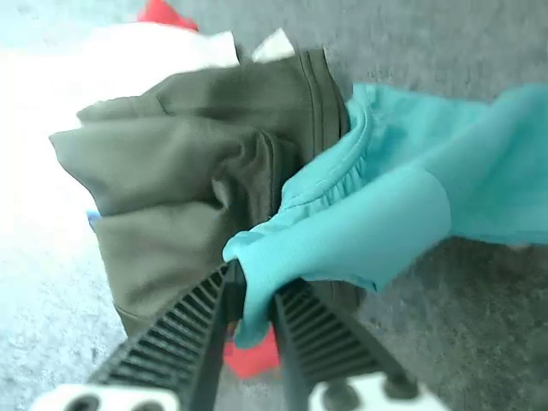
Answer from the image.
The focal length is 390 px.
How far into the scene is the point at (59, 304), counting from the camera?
33.5cm
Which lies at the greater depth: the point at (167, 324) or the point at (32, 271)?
The point at (32, 271)
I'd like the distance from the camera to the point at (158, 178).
23.7cm
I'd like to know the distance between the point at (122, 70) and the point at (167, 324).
34.1cm
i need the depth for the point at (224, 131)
23.6cm
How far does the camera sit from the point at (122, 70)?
37.4cm
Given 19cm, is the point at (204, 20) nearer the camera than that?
Nope
